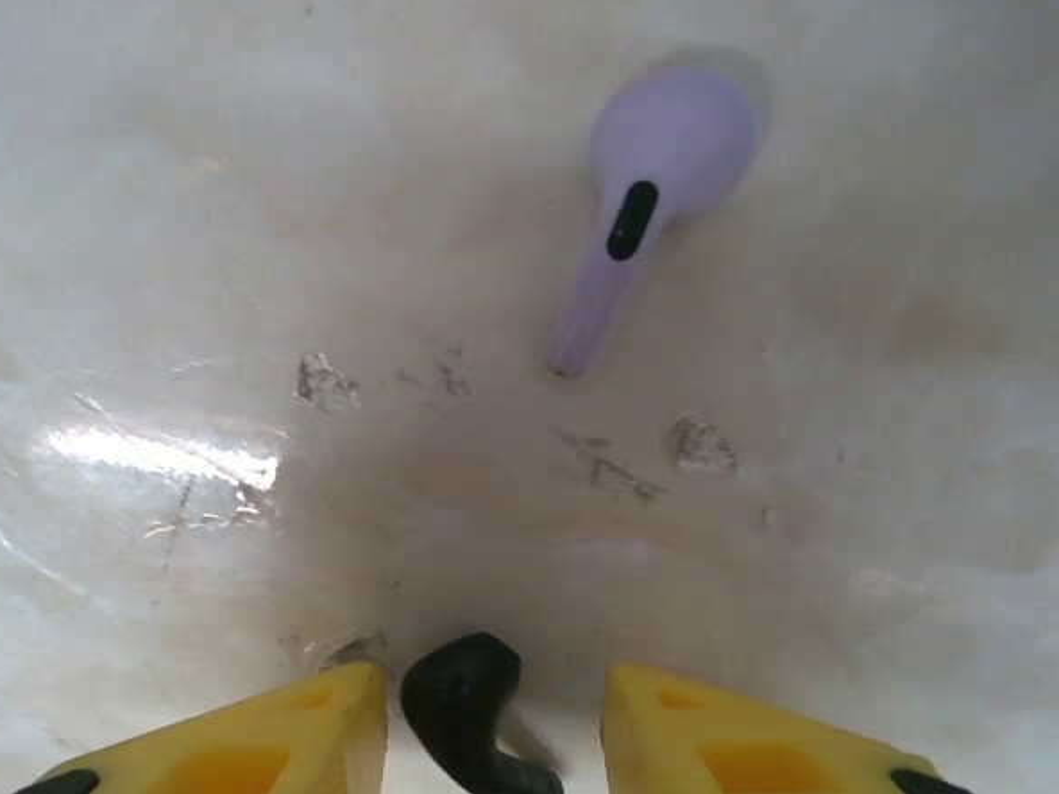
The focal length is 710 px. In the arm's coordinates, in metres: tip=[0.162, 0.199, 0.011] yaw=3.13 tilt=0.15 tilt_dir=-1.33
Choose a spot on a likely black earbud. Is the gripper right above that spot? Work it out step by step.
Likely black earbud: pixel (457, 691)
Where the gripper would land: (495, 697)
Offset right in the picture ≈ -0.005 m
Offset up in the picture ≈ 0.002 m
Picture right, in the arm's axes = (cos(yaw), sin(yaw)) = (cos(3.13), sin(3.13)) = (-1.000, 0.012)
Picture up, in the arm's axes = (-sin(yaw), cos(yaw)) = (-0.012, -1.000)
Move = offset right * picture right + offset up * picture up = -0.005 * (-1.000, 0.012) + 0.002 * (-0.012, -1.000) = (0.005, -0.002) m
Goal = tip + move = (0.162, 0.199) + (0.005, -0.002) = (0.167, 0.197) m
Length of the move = sqrt(0.005^2 + (-0.002)^2) = 0.005 m
Lined up (within 0.02 m)? 0.005 < 0.02, so yes
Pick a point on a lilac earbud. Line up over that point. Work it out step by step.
Lilac earbud: pixel (675, 136)
Where the gripper would land: (495, 697)
Offset right in the picture ≈ 0.017 m
Offset up in the picture ≈ 0.068 m
Picture right, in the arm's axes = (cos(yaw), sin(yaw)) = (cos(3.13), sin(3.13)) = (-1.000, 0.012)
Picture up, in the arm's axes = (-sin(yaw), cos(yaw)) = (-0.012, -1.000)
Move = offset right * picture right + offset up * picture up = 0.017 * (-1.000, 0.012) + 0.068 * (-0.012, -1.000) = (-0.018, -0.068) m
Goal = tip + move = (0.162, 0.199) + (-0.018, -0.068) = (0.144, 0.131) m
Length of the move = sqrt((-0.018)^2 + (-0.068)^2) = 0.070 m
Lined up to begin with (within 0.02 m)? 0.070 >= 0.02, so no
